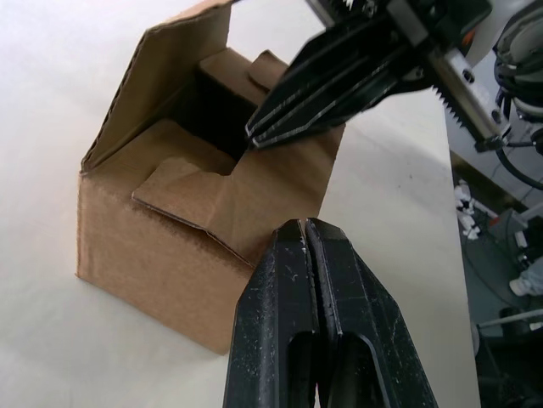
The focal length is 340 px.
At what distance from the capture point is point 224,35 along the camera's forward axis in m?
0.132

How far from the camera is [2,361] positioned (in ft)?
0.340

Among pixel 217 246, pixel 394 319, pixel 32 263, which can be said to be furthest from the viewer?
pixel 32 263

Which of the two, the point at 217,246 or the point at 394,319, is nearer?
the point at 394,319

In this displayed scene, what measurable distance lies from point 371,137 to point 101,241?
0.770 ft

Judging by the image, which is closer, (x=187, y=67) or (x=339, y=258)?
(x=339, y=258)

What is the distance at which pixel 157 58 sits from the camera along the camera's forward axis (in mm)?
98

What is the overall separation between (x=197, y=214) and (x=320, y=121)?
53 mm

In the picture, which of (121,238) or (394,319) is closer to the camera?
(394,319)

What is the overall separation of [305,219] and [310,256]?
37 millimetres

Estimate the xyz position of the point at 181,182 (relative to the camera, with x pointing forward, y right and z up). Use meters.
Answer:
(0.092, -0.025, 0.006)

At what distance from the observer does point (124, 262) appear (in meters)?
0.105

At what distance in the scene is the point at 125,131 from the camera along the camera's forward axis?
94mm

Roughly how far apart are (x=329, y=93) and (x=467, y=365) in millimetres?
176

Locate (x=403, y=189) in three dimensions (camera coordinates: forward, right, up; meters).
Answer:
(0.257, 0.102, 0.010)

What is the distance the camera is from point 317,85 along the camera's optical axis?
0.115 metres

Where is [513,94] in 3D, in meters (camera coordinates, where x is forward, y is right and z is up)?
(0.258, 0.190, 0.085)

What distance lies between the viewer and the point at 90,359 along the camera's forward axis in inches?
4.46

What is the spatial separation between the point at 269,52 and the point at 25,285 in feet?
0.443

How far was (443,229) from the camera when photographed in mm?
250

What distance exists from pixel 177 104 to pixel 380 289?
0.098 metres

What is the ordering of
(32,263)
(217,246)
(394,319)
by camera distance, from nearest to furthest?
(394,319), (217,246), (32,263)

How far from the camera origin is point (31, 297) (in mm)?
115
